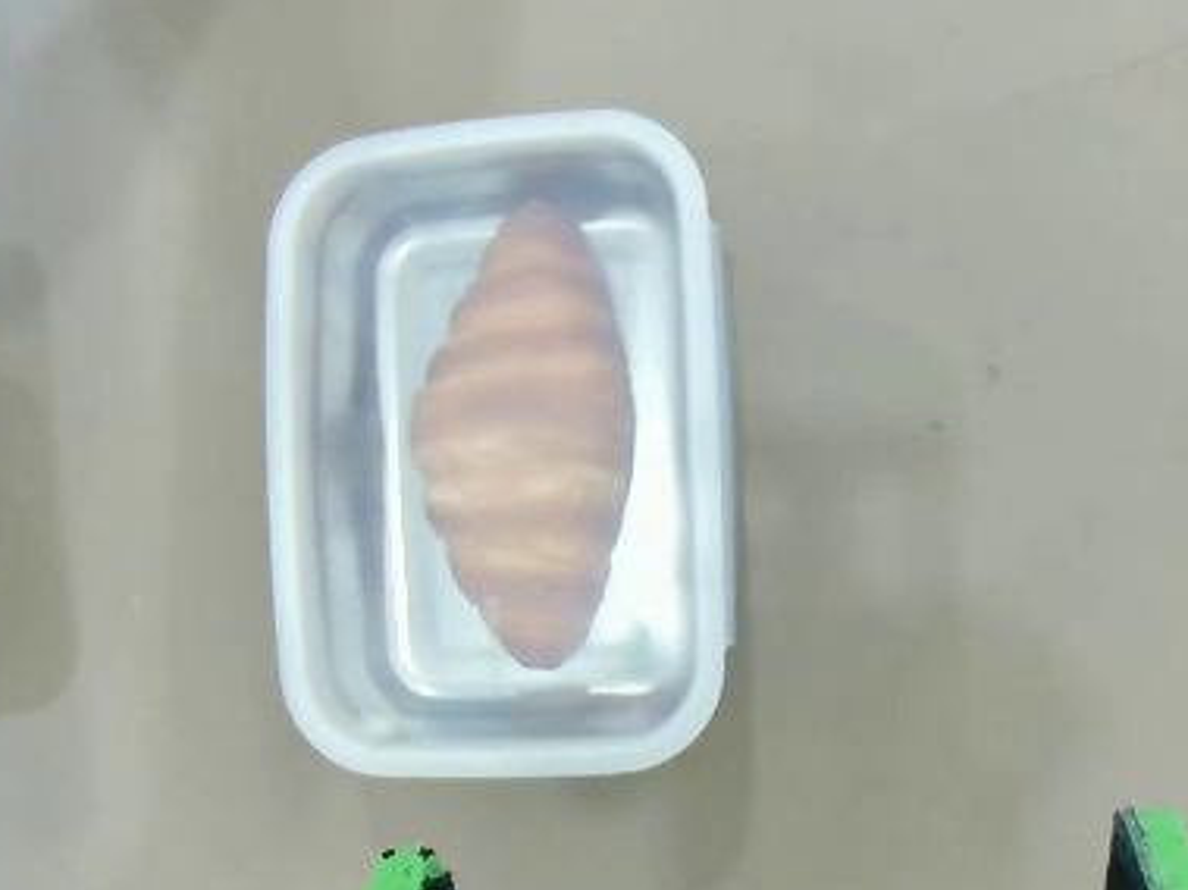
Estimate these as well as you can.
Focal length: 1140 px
Edge to edge, the translucent white-rimmed plastic lid located at [402, 681] spans 15cm.
The depth at the translucent white-rimmed plastic lid located at [402, 681] is 37cm.
